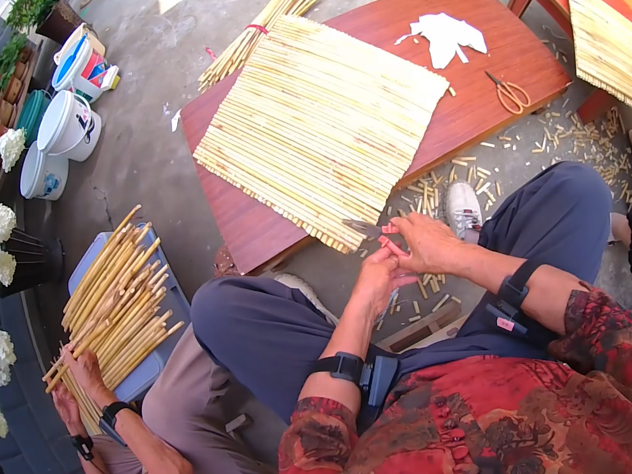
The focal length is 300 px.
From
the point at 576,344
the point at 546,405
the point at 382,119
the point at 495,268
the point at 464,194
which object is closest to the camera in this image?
the point at 546,405

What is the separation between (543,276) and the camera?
264mm

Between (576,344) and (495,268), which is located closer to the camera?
(576,344)

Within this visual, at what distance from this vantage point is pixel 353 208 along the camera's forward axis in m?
0.519

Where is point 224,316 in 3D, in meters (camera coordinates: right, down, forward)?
(-0.117, 0.099, 0.351)

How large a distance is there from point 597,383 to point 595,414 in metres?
0.027

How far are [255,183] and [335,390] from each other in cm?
40.5

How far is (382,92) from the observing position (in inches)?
20.37

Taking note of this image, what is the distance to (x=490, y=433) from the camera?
166mm

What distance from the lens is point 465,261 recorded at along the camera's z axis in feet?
1.159

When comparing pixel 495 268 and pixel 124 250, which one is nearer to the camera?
pixel 495 268

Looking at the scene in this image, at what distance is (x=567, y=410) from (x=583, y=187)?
0.268 metres

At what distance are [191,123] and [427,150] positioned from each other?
537mm

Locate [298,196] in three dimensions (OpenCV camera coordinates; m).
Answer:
(-0.033, -0.074, 0.545)

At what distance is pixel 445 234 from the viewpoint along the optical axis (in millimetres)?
404

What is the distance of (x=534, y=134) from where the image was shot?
25.17 inches

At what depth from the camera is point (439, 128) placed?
1.681 feet

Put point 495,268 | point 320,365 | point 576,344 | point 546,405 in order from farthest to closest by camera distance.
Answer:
point 320,365 → point 495,268 → point 576,344 → point 546,405

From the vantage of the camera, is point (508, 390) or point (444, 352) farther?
point (444, 352)

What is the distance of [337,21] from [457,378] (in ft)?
2.428

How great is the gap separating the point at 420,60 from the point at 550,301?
1.793ft

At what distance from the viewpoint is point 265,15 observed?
0.770 meters

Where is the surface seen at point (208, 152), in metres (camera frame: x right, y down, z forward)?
(-0.240, -0.179, 0.603)
